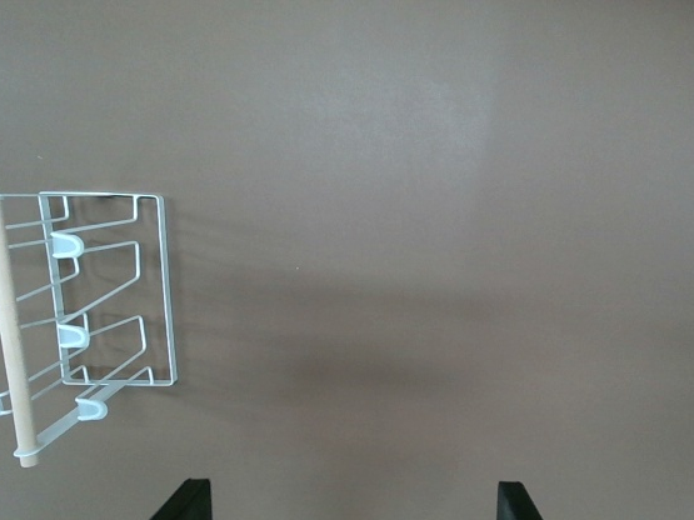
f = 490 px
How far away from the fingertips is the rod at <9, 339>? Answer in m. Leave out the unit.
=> 0.391
